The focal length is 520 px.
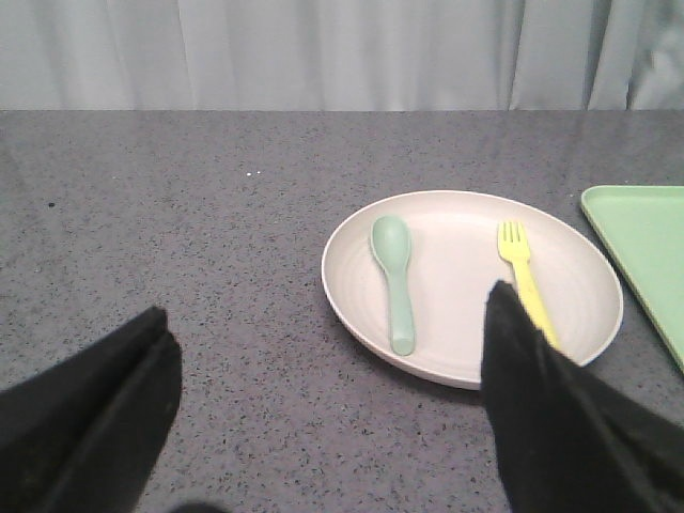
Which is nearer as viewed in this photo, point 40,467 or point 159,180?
point 40,467

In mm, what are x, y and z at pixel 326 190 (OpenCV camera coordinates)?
(-18, -45, 567)

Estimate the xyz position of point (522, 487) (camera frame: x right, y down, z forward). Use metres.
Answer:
(0.031, 0.044, 0.092)

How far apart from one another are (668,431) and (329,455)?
272 millimetres

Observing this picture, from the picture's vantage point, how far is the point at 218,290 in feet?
1.432

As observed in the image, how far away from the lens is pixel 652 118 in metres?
0.714

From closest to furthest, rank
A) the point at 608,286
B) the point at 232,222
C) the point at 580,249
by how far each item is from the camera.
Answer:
the point at 608,286 < the point at 580,249 < the point at 232,222

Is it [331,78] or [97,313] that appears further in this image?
[331,78]

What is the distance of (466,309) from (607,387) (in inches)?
13.43

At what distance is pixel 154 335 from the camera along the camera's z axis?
95mm

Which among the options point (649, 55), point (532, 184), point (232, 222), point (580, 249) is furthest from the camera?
point (649, 55)

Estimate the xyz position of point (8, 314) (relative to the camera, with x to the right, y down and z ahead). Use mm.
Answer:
(-263, 64, 414)

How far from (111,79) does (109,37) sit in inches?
2.26

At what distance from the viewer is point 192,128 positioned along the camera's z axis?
0.699m

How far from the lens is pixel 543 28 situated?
670mm

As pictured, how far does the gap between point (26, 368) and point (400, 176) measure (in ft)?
1.296

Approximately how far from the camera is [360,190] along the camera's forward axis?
56.6 cm

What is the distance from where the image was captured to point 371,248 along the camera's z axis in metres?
0.468

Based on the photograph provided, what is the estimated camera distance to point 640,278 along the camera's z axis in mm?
442

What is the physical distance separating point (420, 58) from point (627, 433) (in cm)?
68.4

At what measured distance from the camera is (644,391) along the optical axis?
35.3 cm

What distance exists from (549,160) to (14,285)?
56.1 centimetres

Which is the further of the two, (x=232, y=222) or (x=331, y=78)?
(x=331, y=78)
